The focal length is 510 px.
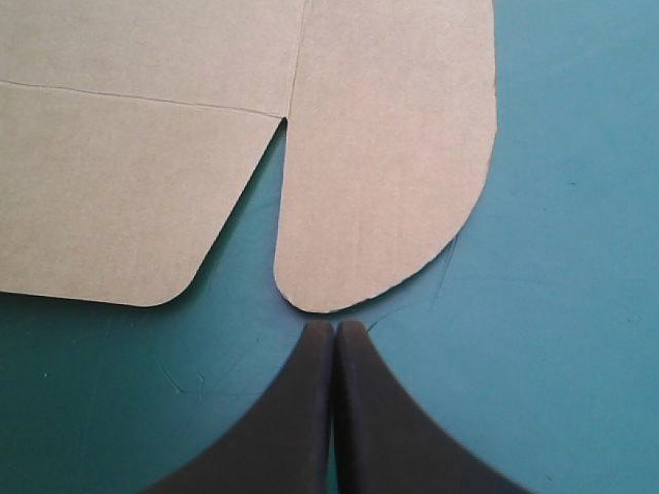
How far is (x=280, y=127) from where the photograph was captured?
234 mm

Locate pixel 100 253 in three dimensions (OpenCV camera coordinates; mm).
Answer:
(-96, 3, 215)

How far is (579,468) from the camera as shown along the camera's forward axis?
18.7 centimetres

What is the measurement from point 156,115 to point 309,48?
79mm

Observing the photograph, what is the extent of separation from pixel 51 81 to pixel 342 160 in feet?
0.471

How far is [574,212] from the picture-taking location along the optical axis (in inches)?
8.65

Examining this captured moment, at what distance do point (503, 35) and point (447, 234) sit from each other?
4.43 inches

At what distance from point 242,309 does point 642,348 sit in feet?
0.514

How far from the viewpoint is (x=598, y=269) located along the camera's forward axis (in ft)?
0.693

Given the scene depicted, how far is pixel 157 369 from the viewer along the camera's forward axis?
0.670ft

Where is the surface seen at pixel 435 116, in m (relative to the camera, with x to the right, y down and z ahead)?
(0.048, -0.060, 0.233)

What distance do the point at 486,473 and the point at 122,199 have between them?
7.74 inches

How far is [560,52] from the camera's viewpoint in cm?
24.8

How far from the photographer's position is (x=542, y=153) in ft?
0.754

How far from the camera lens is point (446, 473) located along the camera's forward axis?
6.5cm

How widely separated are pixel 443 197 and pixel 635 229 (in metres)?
0.080

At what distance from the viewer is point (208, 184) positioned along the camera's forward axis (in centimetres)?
22.3

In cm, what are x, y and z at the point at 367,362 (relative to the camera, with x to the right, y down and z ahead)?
(0.7, 2.2, 9.8)
